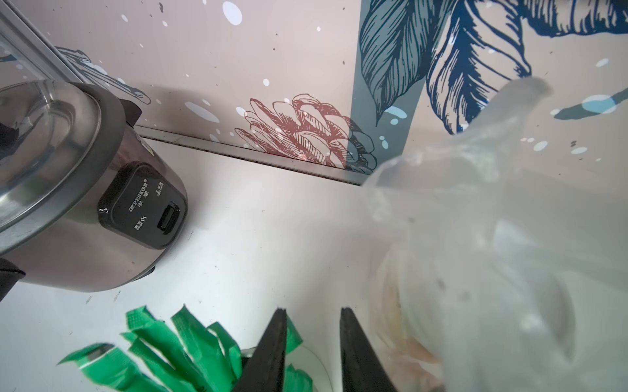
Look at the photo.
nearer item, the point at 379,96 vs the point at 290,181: the point at 379,96
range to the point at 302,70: 0.29 meters
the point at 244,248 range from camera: 0.33 meters
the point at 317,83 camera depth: 0.30 meters
